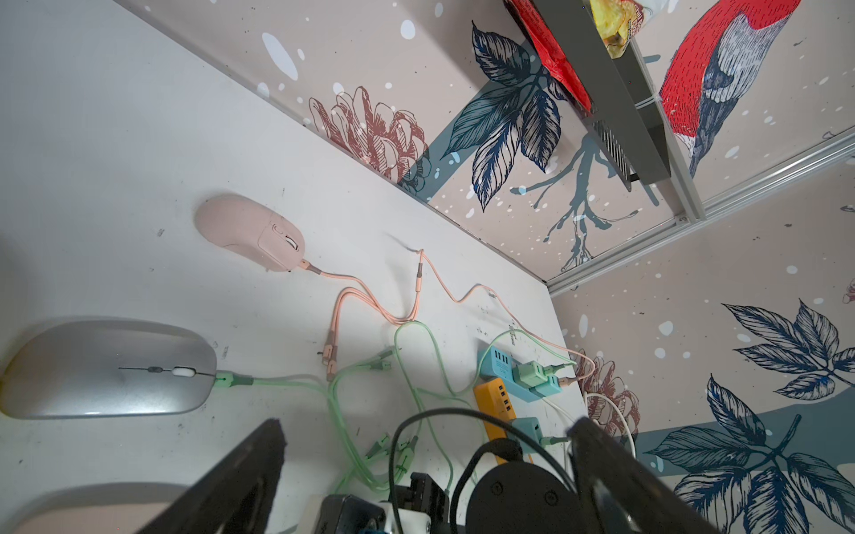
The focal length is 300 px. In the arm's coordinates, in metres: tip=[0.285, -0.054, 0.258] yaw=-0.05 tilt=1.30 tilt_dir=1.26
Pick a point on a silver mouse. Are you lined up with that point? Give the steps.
Silver mouse: pixel (107, 369)
Going straight down, the gripper lands at: (206, 498)
Error right in the image ≈ -0.096 m
Error up in the image ≈ 0.062 m
Image right, in the arm's axes = (cos(yaw), sin(yaw)) = (cos(-0.05), sin(-0.05)) = (0.999, -0.050)
Image up, in the arm's axes = (-sin(yaw), cos(yaw)) = (0.050, 0.999)
Move = error right · image right + error up · image up = -0.096 · (0.999, -0.050) + 0.062 · (0.050, 0.999) = (-0.093, 0.067) m
Target = tip + move = (0.285, -0.054) + (-0.093, 0.067) = (0.192, 0.013) m
Distance to move = √((-0.093)² + 0.067²) = 0.115 m
Lined up (within 0.02 m)? 0.115 ≥ 0.02, so no
